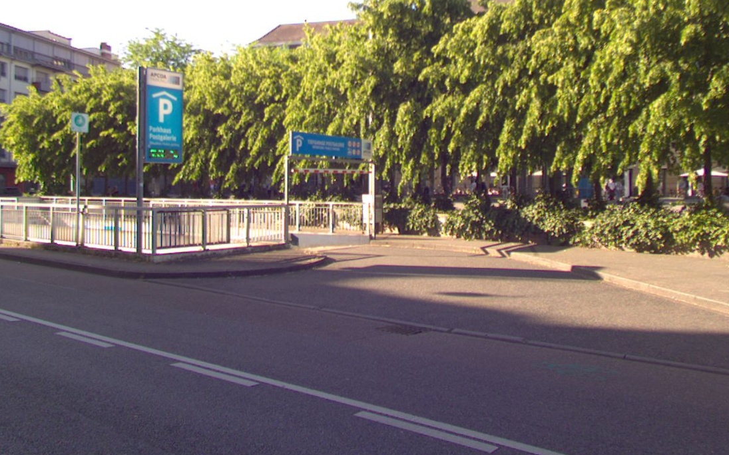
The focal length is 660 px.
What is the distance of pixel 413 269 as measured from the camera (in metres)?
13.1

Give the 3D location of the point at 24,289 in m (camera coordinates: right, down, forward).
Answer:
(-5.41, 0.96, 10.26)

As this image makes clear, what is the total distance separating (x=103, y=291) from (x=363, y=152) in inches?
393

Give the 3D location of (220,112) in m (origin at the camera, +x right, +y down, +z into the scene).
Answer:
(-5.97, -4.61, 26.85)

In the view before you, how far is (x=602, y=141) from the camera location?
50.0 feet

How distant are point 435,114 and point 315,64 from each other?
7.84 metres

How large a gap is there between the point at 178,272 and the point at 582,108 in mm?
9301

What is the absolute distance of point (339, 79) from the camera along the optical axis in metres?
19.8

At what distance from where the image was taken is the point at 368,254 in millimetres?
16684

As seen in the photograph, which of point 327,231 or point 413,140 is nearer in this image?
point 413,140

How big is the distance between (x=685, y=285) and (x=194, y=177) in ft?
73.7

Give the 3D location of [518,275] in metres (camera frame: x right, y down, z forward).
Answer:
(2.74, 0.82, 12.31)

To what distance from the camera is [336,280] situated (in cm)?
1173

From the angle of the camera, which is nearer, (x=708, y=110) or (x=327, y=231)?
(x=708, y=110)

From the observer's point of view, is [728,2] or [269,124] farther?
[269,124]

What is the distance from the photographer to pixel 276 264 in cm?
1307

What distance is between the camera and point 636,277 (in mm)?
11311

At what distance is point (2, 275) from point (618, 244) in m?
13.0

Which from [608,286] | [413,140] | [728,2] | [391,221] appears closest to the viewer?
[608,286]

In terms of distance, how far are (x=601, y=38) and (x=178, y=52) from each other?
42.8m

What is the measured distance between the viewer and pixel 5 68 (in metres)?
66.5

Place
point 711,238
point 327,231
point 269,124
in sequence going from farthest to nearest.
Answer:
1. point 269,124
2. point 327,231
3. point 711,238

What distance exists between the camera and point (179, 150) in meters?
14.4
